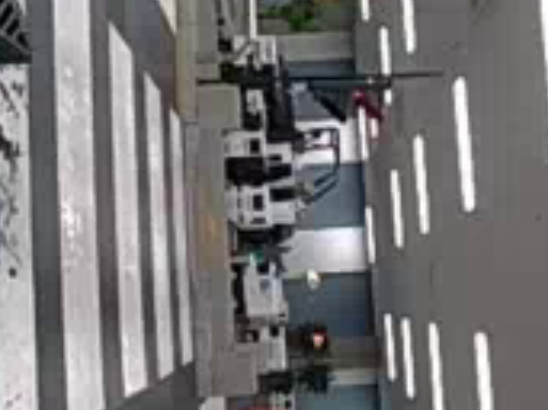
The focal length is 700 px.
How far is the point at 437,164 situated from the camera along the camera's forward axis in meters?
7.954

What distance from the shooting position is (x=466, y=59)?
6.509 m

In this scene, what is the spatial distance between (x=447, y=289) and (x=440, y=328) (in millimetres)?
534

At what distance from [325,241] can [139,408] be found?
9.785 meters

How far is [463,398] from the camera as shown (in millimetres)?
7120

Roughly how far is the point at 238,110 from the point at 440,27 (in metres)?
2.282

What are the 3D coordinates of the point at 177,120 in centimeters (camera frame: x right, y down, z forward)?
(-88.0, -77.2, 645.6)

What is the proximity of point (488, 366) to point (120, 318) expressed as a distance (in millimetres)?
3674

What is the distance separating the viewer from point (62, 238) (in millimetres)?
3130

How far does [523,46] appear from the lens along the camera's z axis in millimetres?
4873

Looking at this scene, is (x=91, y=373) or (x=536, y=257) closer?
(x=91, y=373)

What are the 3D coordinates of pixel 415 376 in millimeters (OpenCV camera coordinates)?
(2072, 2528, 10079)

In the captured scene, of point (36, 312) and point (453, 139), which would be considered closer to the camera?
point (36, 312)

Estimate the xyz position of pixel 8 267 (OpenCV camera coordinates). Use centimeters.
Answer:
(-96.8, 23.0, 253.7)

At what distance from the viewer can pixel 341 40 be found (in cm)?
1305.5

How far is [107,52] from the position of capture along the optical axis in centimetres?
413.5

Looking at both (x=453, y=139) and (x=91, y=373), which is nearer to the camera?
(x=91, y=373)

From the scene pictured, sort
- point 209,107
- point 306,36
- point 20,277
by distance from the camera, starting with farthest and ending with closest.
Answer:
point 306,36 → point 209,107 → point 20,277

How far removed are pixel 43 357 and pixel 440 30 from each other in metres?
5.749

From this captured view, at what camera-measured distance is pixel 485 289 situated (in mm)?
6198

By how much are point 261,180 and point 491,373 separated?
14.405 feet

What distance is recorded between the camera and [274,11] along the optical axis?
13228 millimetres

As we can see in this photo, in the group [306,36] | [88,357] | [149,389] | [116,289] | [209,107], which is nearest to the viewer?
[88,357]
